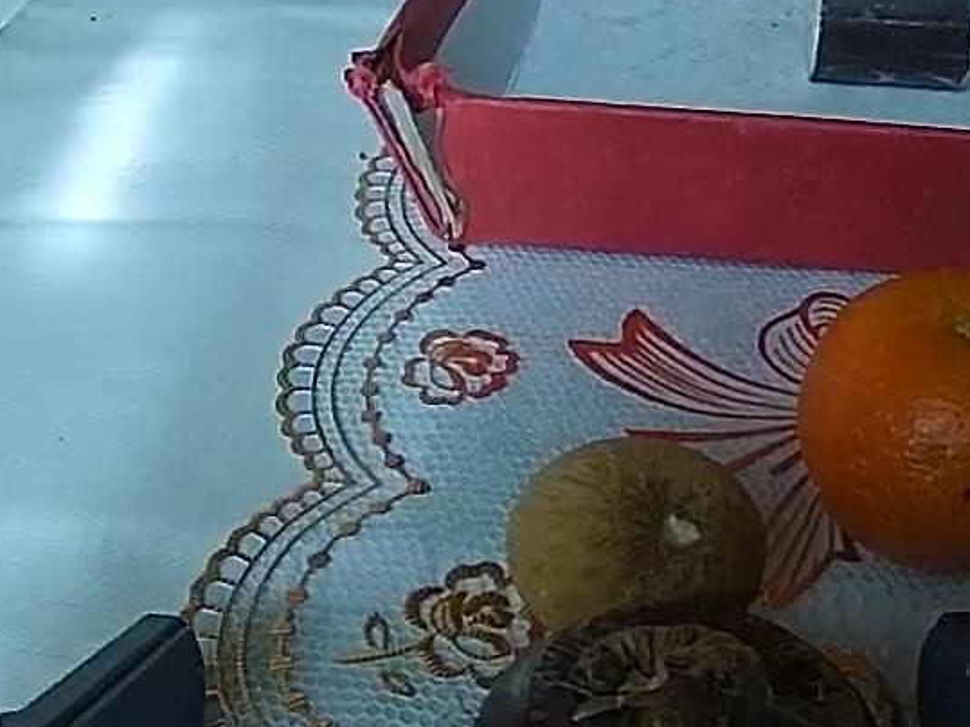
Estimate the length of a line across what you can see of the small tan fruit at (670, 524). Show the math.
Physical size ≈ 3.0 cm
Endpoints: (508, 542), (761, 515)
Size in pixels = sqrt((761 - 508)^2 + (542 - 515)^2) = 254 px
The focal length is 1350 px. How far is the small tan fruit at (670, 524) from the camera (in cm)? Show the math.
Depth = focal length * physical size / size in pixels = 1350 * 3.0 / 254 = 15.9 cm
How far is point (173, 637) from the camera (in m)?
0.133
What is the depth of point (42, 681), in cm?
16.1
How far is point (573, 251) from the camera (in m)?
0.234
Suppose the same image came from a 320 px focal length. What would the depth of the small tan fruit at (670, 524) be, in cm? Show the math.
Depth = focal length * physical size / size in pixels = 320 * 3.0 / 254 = 3.8 cm
